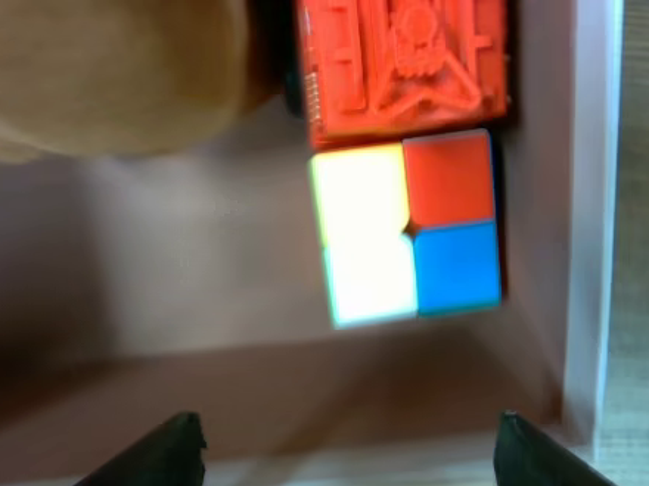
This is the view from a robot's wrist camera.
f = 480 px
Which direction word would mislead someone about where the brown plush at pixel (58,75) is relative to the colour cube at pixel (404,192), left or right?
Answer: right
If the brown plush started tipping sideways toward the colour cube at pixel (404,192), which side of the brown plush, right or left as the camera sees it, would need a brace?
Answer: right
